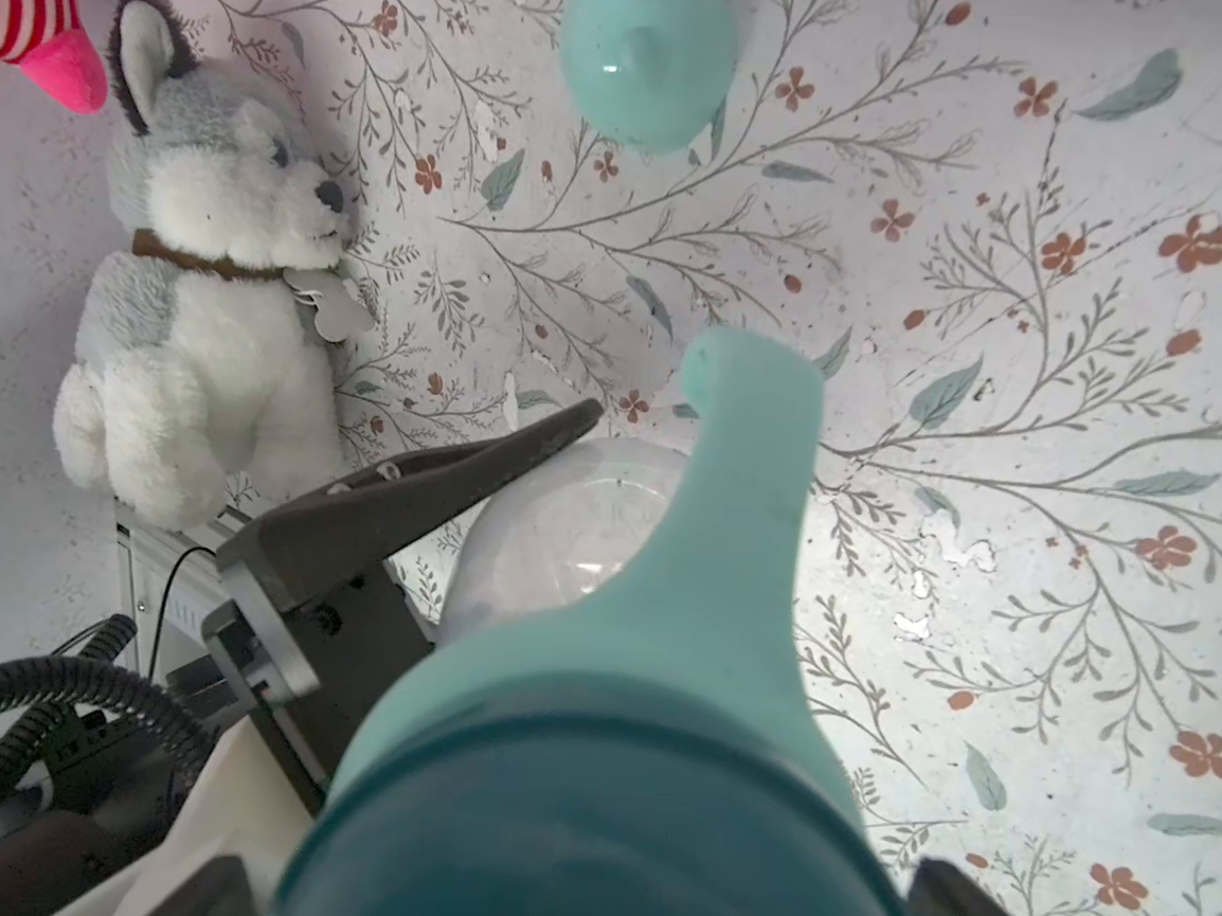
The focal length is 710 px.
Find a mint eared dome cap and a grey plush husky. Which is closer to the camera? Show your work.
Mint eared dome cap: pixel (649, 45), depth ≈ 26.1 cm
Grey plush husky: pixel (210, 299), depth ≈ 37.1 cm
Compare the depths: 26.1 < 37.1
Answer: mint eared dome cap
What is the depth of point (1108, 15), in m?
0.228
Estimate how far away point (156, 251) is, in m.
0.372
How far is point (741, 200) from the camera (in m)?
0.301
